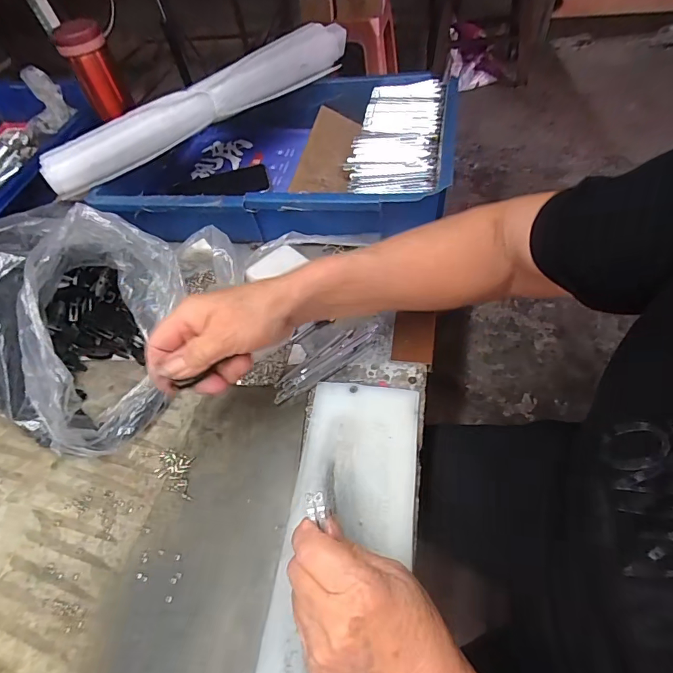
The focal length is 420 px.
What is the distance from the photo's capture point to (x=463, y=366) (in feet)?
3.546

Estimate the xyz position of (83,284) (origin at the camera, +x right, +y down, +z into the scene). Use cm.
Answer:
(-29.3, -6.0, 48.8)

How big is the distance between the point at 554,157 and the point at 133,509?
159.4cm

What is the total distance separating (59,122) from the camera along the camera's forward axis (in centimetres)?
61.2

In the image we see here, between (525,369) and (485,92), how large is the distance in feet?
4.133

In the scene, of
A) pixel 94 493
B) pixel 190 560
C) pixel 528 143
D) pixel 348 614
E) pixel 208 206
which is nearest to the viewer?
pixel 348 614

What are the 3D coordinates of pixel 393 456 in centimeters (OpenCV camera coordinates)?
(4.6, 9.7, 34.0)

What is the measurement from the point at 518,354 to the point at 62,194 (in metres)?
0.999

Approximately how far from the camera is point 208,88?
0.529m

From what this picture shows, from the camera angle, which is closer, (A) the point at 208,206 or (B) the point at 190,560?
(B) the point at 190,560

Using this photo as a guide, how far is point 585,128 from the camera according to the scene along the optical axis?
146.8cm

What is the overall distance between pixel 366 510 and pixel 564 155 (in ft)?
5.058

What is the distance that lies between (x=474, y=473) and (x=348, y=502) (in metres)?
0.173

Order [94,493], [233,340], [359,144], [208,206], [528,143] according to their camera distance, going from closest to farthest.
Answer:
[233,340] → [94,493] → [208,206] → [359,144] → [528,143]

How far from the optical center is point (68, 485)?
1.213ft

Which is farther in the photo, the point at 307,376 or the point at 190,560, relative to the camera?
the point at 307,376

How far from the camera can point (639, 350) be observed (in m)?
0.236

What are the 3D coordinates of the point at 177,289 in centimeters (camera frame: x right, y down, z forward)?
(-15.7, -4.7, 41.7)

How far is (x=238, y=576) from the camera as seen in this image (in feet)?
1.015

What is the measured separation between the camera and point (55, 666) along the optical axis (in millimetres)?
292

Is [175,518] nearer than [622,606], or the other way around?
[622,606]

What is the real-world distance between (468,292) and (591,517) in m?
0.177

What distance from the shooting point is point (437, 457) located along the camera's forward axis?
0.444 meters
